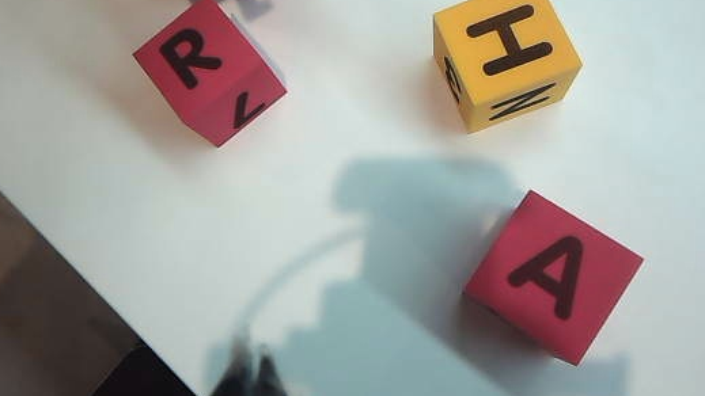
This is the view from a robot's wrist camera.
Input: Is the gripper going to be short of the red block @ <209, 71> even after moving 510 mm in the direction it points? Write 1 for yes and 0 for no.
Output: 0
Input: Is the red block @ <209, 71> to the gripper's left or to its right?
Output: left
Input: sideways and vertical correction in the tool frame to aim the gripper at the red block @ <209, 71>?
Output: 46 mm to the left and 54 mm down
